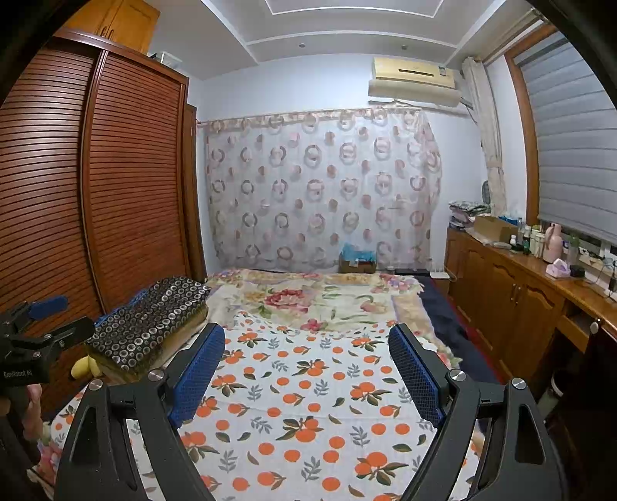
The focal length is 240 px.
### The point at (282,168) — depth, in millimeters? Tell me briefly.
The estimated depth of the point at (282,168) from the camera is 2068 mm.

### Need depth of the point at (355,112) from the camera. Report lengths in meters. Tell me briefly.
The camera is separated from the point at (355,112) by 1.815 m.

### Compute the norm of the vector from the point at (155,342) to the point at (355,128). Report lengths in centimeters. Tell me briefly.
Straight-line distance, the point at (155,342) to the point at (355,128): 213.0 cm.

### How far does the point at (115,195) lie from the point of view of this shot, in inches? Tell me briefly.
The camera is separated from the point at (115,195) by 30.8 in.

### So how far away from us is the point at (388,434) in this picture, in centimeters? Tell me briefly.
Seen from the camera, the point at (388,434) lies at a depth of 24.0 cm.

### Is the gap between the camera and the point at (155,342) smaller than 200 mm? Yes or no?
no

